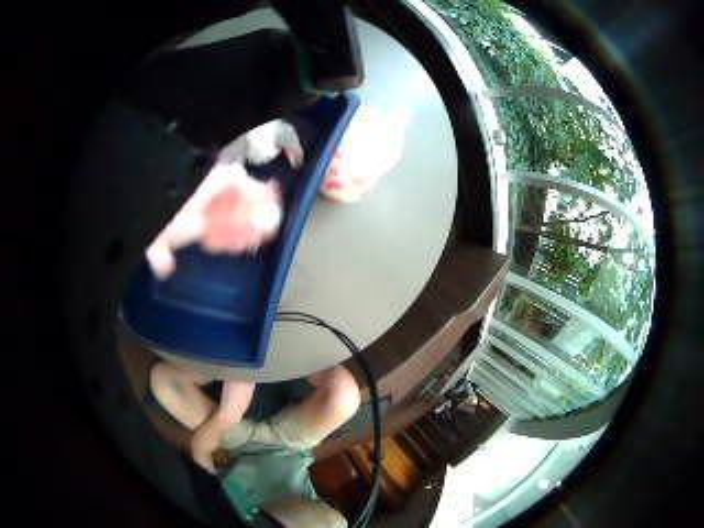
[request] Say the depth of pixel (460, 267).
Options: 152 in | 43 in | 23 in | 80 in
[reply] 43 in
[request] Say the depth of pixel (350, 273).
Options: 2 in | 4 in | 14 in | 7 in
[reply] 14 in
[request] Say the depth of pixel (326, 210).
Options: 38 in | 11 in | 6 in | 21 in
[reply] 11 in
